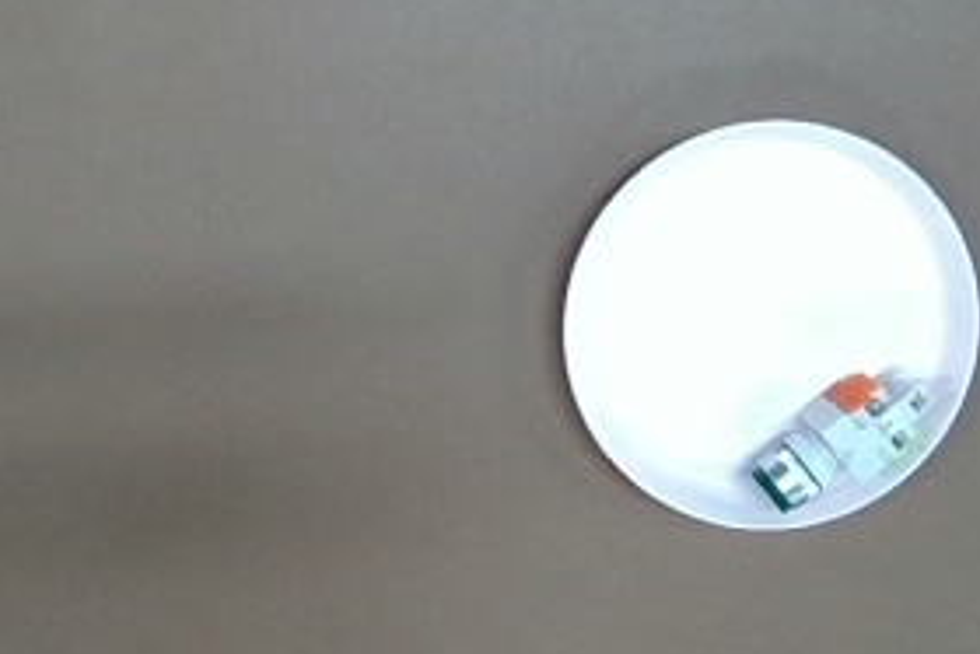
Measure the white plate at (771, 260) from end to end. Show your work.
Real span ≈ 18.5 cm
Opposite edges: (565, 325), (978, 325)
Span in the image = 978 - 565 = 413 px
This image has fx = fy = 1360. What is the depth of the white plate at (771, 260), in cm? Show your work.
Depth = focal length · real span / span in the image = 1360 · 18.5 / 413 = 60.9 cm
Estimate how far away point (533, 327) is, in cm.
62.2
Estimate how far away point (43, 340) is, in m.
0.63
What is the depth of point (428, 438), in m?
0.63
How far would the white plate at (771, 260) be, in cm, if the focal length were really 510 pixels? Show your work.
Depth = focal length · real span / span in the image = 510 · 18.5 / 413 = 22.8 cm
